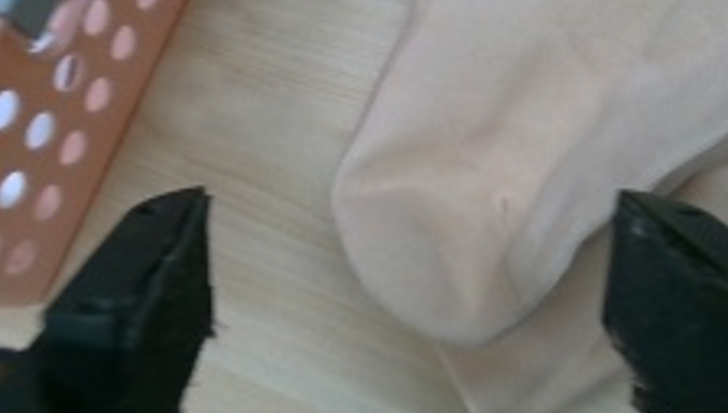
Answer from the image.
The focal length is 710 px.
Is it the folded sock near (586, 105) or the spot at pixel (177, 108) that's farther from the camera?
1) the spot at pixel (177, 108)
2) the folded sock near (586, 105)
1
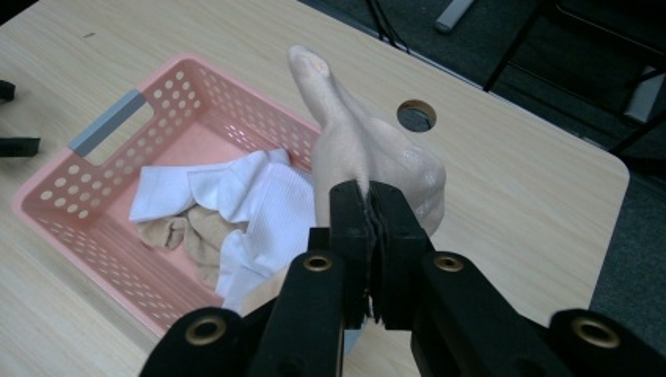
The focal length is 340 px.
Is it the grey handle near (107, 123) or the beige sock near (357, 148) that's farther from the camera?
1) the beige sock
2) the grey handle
2
